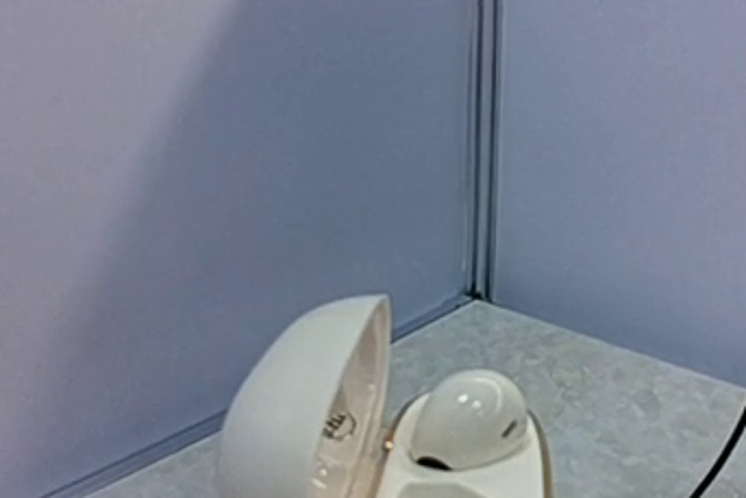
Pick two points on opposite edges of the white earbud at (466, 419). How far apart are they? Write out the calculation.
Physical span ≈ 1.5 cm
Edge pixels: (418, 419), (527, 419)
Span in pixels = 527 - 418 = 109 px
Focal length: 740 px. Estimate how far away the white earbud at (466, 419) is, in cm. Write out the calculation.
Distance = focal length * physical span / span in pixels = 740 * 1.5 / 109 = 10.2 cm
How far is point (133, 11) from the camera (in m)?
0.575
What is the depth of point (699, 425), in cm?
72.1
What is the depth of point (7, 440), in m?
0.557
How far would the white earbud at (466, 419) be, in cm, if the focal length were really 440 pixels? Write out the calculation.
Distance = focal length * physical span / span in pixels = 440 * 1.5 / 109 = 6.1 cm
